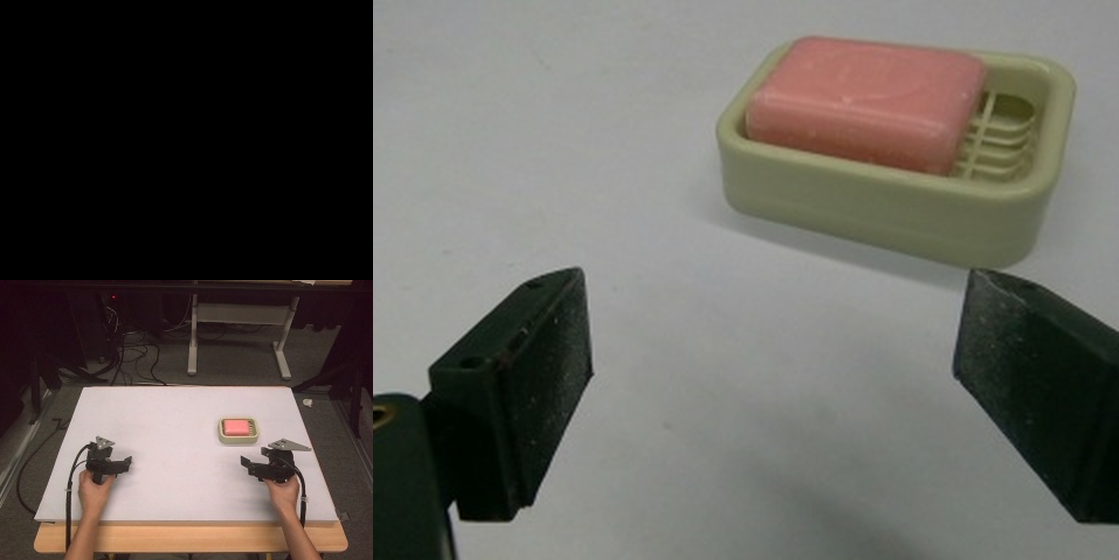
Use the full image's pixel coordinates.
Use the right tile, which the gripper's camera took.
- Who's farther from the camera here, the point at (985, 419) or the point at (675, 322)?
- Farther: the point at (675, 322)
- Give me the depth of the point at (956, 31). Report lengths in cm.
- Around 27.7 cm.
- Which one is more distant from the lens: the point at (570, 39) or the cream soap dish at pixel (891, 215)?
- Probably the point at (570, 39).
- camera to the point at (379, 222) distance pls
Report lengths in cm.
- 24.8 cm.
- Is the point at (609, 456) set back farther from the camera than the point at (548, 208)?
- no
